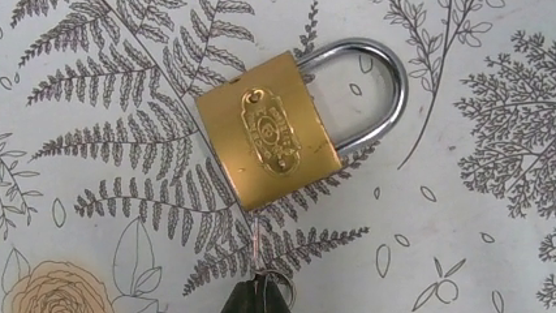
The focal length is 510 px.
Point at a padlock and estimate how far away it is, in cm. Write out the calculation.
Position in the image: (275, 149)
Edges: (219, 157), (403, 65)
Size in pixels = sqrt((403 - 219)^2 + (157 - 65)^2) = 206 px
Real size: about 6.0 cm
Depth = focal length * real size / size in pixels = 510 * 6.0 / 206 = 14.9 cm
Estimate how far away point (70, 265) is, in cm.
17.0
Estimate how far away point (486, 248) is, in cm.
14.9
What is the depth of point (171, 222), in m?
0.163
